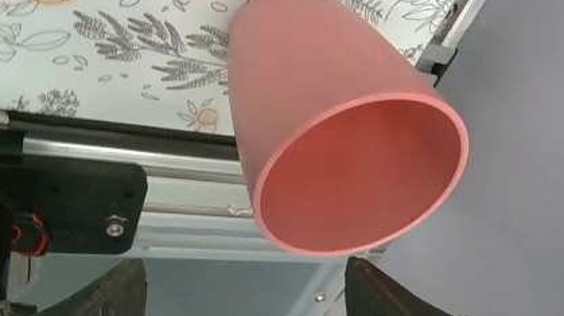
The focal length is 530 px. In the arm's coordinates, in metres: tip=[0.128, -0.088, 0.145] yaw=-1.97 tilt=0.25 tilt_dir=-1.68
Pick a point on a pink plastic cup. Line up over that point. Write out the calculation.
Pink plastic cup: at (351, 147)
Going straight down, the gripper lands at: (176, 33)
Offset right in the picture ≈ 0.065 m
Offset up in the picture ≈ -0.028 m
Picture right, in the arm's axes = (cos(yaw), sin(yaw)) = (cos(-1.97), sin(-1.97)) = (-0.389, -0.921)
Picture up, in the arm's axes = (-sin(yaw), cos(yaw)) = (0.921, -0.389)
Move = offset right * picture right + offset up * picture up = 0.065 * (-0.389, -0.921) + (-0.028) * (0.921, -0.389) = (-0.051, -0.049) m
New position = tip + move = (0.128, -0.088) + (-0.051, -0.049) = (0.077, -0.137) m
Distance to move = sqrt((-0.051)^2 + (-0.049)^2) = 0.071 m
Lined up to begin with (within 0.02 m)? 0.071 >= 0.02, so no
